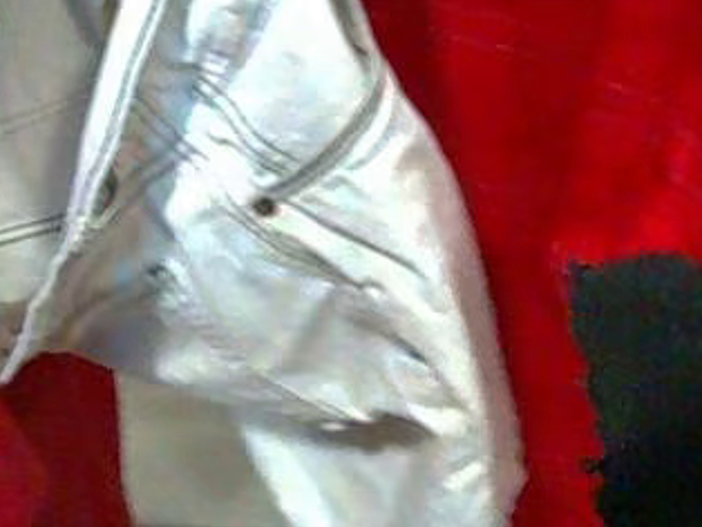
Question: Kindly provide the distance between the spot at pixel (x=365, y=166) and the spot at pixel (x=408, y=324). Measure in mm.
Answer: About 67 mm apart.

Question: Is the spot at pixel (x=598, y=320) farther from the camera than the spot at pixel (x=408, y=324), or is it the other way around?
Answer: the spot at pixel (x=408, y=324)

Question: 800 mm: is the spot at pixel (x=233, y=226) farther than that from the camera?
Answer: No

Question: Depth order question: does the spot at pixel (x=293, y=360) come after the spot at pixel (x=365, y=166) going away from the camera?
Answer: Yes

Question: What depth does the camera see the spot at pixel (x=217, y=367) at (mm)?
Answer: Depth: 392 mm.

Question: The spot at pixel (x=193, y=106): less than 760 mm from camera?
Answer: Yes

